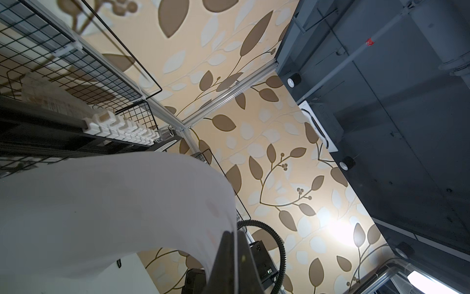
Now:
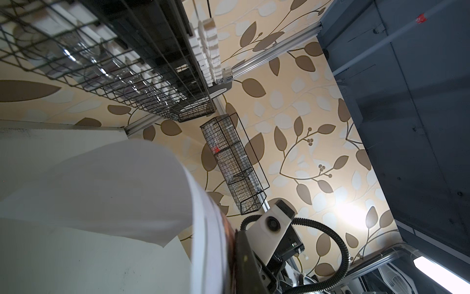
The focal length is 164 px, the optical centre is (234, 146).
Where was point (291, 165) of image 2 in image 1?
[270, 193]
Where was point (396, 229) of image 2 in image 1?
[385, 244]
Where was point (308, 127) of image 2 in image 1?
[281, 153]
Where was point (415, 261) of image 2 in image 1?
[409, 277]
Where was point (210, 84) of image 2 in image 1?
[150, 144]
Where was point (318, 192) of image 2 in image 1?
[301, 216]
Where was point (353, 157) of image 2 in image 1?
[329, 176]
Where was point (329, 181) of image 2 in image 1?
[310, 203]
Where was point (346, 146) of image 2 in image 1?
[320, 166]
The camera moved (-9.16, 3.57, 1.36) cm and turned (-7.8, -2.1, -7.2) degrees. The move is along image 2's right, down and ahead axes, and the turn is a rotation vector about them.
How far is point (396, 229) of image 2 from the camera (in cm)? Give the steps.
Same point in image 1: (385, 244)
Lens distortion: small, but non-square pixels can throw off triangulation
Depth ≈ 79.0 cm
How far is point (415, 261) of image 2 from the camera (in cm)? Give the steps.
Same point in image 1: (409, 277)
Lens distortion: small, but non-square pixels can throw off triangulation
Depth ≈ 69.5 cm
